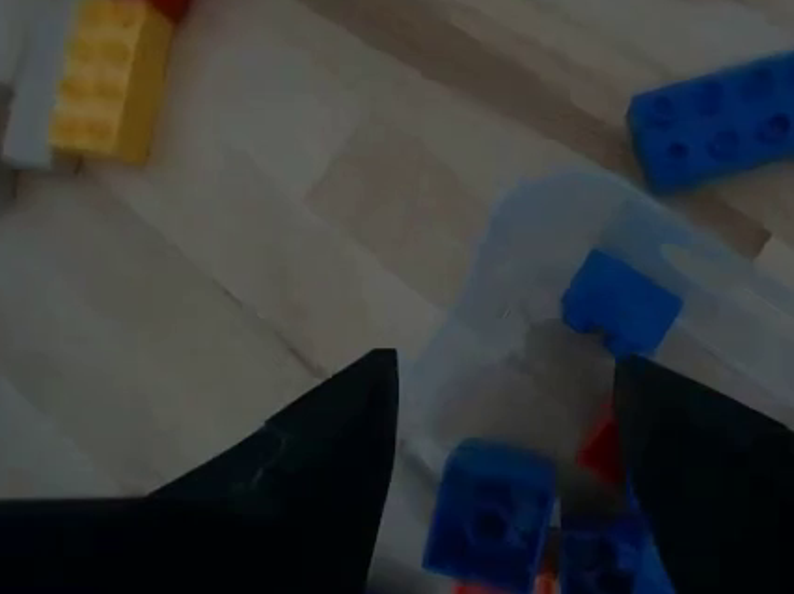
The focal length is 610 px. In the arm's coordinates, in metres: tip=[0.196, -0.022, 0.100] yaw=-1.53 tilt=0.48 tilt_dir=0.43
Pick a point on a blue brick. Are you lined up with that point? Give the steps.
Blue brick: at (614, 302)
Where the gripper would land: (546, 346)
Gap right in the picture ≈ 0.023 m
Gap up in the picture ≈ 0.015 m
Picture right, in the arm's axes = (cos(yaw), sin(yaw)) = (cos(-1.53), sin(-1.53)) = (0.041, -0.999)
Picture up, in the arm's axes = (-sin(yaw), cos(yaw)) = (0.999, 0.041)
Move = gap right × picture right + gap up × picture up = 0.023 × (0.041, -0.999) + 0.015 × (0.999, 0.041) = (0.016, -0.022) m
New position = tip + move = (0.196, -0.022) + (0.016, -0.022) = (0.212, -0.044) m
Length of the move = √(0.016² + (-0.022)²) = 0.027 m
Lined up (within 0.02 m)? 0.027 ≥ 0.02, so no
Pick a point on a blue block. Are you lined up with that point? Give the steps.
Blue block: at (752, 116)
Where the gripper would land: (546, 346)
Gap right in the picture ≈ 0.069 m
Gap up in the picture ≈ 0.076 m
Picture right, in the arm's axes = (cos(yaw), sin(yaw)) = (cos(-1.53), sin(-1.53)) = (0.041, -0.999)
Picture up, in the arm's axes = (-sin(yaw), cos(yaw)) = (0.999, 0.041)
Move = gap right × picture right + gap up × picture up = 0.069 × (0.041, -0.999) + 0.076 × (0.999, 0.041) = (0.079, -0.066) m
New position = tip + move = (0.196, -0.022) + (0.079, -0.066) = (0.275, -0.088) m
Length of the move = √(0.079² + (-0.066)²) = 0.103 m
Lined up (within 0.02 m)? 0.103 ≥ 0.02, so no
